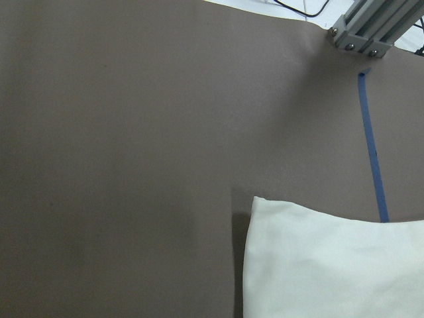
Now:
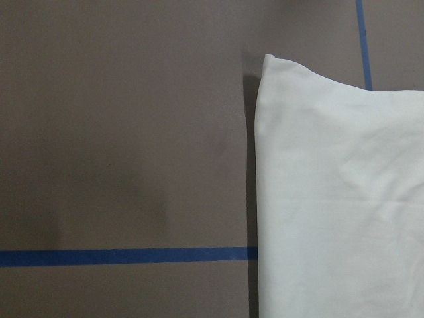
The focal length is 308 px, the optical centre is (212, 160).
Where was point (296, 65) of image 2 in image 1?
[290, 206]
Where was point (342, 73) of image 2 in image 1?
[350, 203]
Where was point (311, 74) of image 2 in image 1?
[309, 213]
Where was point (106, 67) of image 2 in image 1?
[77, 221]
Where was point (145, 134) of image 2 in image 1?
[110, 298]
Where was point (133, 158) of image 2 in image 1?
out of view
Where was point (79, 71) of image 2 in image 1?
[47, 228]
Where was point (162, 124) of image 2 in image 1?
[131, 285]
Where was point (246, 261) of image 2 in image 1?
out of view
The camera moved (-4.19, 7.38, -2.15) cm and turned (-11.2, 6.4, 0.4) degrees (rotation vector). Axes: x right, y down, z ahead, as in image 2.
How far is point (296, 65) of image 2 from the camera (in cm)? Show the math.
In image 1: (290, 206)
Lens distortion: small
With the camera's turn undone = (290, 206) rotated by (11.2, -6.4, -0.4) degrees = (254, 145)
Parallax in y = 145 - 65 = 80 px
Pixels from centre = 145 - 160 = -15 px
Depth = (focal length * move down - pixels from centre * move ahead) / parallax = (308 * 7.38 - (-15) * (-2.15)) / 80 = (2273.04 - 32.25) / 80 = 2240.79 / 80 = 28.0 cm
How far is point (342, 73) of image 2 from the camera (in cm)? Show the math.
In image 1: (350, 203)
Lens distortion: small
With the camera's turn undone = (350, 203) rotated by (11.2, -6.4, -0.4) degrees = (310, 141)
Parallax in y = 141 - 73 = 68 px
Pixels from centre = 141 - 160 = -19 px
Depth = (focal length * move down - pixels from centre * move ahead) / parallax = (308 * 7.38 - (-19) * (-2.15)) / 68 = (2273.04 - 40.85) / 68 = 2232.19 / 68 = 32.8 cm
